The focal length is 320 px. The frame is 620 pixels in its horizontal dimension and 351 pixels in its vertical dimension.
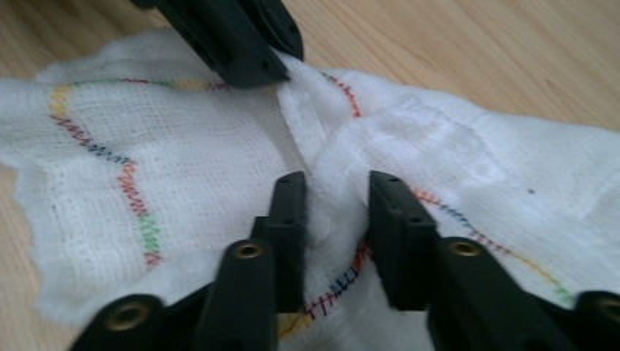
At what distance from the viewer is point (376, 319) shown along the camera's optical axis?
8.6cm

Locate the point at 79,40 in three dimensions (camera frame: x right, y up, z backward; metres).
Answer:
(-0.095, 0.056, -0.131)

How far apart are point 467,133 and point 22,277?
0.460 feet

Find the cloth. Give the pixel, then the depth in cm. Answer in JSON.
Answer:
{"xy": [183, 160], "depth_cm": 9.7}

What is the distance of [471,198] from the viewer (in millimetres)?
106

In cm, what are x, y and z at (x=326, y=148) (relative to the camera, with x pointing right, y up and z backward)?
(0.6, 0.9, -10.4)

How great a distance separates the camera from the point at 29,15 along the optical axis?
5.17 inches

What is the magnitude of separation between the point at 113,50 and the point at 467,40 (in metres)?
0.18

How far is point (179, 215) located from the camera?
3.55 inches

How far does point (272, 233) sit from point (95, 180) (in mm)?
56

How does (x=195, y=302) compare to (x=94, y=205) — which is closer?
(x=195, y=302)

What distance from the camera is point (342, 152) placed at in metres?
0.10

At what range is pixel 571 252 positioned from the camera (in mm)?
100

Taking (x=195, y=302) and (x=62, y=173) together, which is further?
(x=62, y=173)

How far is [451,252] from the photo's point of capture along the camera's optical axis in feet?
0.22

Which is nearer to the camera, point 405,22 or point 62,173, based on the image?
point 62,173

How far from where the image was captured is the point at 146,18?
143mm

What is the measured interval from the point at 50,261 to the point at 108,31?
0.339 feet
